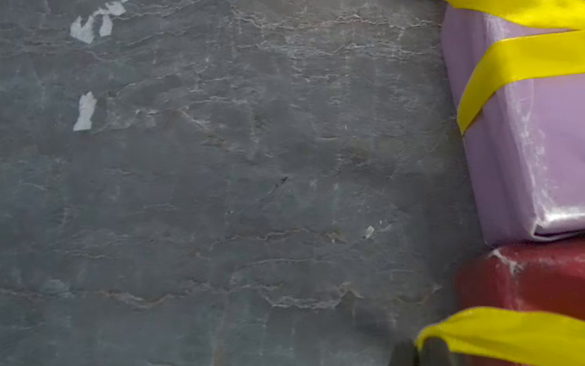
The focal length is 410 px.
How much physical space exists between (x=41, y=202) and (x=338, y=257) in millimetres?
145

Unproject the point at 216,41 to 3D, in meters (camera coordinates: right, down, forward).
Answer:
(-0.041, -0.078, 0.252)

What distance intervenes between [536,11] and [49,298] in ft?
0.817

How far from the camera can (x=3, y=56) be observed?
0.263m

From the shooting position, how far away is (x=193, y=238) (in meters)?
0.229

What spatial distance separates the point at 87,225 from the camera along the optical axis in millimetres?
237

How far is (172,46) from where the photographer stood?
9.99 inches

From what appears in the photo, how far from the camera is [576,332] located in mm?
112

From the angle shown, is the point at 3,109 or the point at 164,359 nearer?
the point at 164,359

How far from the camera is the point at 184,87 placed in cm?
24.7

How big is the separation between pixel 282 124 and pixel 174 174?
5.9 centimetres

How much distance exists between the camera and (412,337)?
0.669 ft

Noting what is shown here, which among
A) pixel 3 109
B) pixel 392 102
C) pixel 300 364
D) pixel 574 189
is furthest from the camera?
pixel 3 109

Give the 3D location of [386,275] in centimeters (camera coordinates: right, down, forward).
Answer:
(4.9, 4.4, 21.1)

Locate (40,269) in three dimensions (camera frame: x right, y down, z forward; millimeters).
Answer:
(-110, 35, 235)

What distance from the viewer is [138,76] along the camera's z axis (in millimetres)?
252

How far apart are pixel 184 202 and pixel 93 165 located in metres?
0.049

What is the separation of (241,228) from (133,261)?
0.164 ft

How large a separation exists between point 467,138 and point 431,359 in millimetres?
147

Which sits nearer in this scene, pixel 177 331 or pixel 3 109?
pixel 177 331

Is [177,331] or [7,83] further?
[7,83]

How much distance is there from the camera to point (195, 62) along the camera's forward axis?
25.0 centimetres

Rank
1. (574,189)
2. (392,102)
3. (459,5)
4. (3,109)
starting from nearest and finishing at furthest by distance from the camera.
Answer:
(574,189)
(459,5)
(392,102)
(3,109)
